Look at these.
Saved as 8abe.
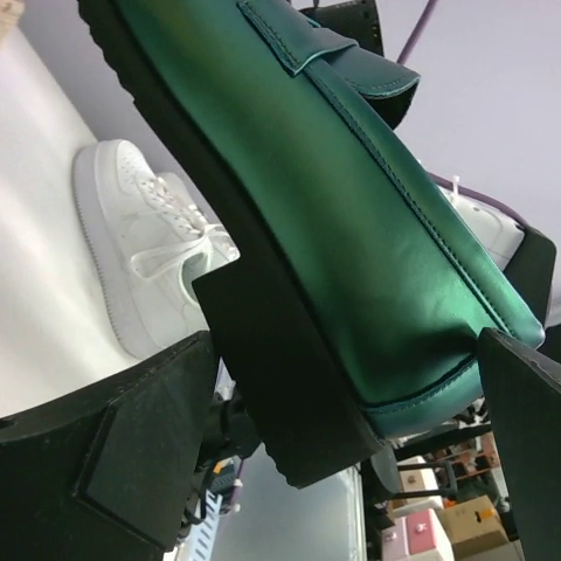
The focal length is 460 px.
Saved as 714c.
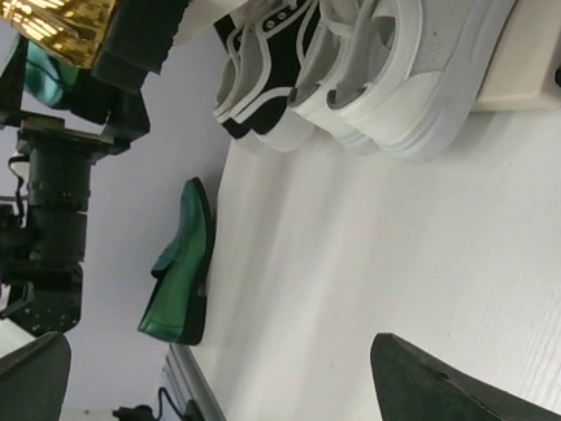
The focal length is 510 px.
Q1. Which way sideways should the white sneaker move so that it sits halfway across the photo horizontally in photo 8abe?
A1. right

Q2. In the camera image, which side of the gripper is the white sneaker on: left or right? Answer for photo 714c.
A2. right

